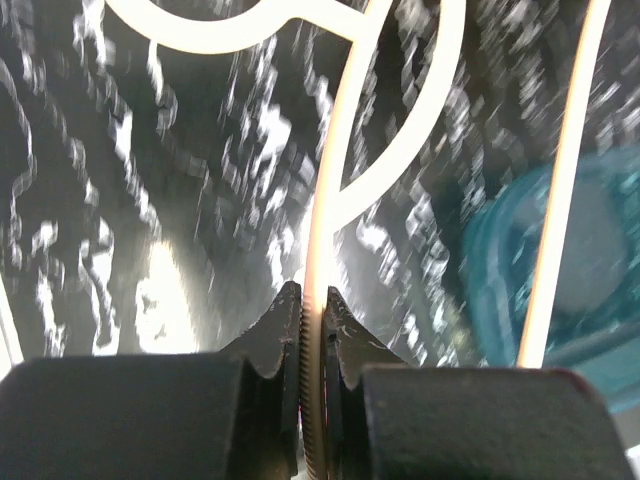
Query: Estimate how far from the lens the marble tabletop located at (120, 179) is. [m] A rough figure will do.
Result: around 0.32 metres
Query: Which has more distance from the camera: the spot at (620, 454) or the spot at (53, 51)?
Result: the spot at (53, 51)
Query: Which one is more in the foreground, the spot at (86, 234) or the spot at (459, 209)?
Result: the spot at (86, 234)
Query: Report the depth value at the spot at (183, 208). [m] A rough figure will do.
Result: around 0.34 metres
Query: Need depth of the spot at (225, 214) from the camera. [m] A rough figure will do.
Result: around 0.35 metres
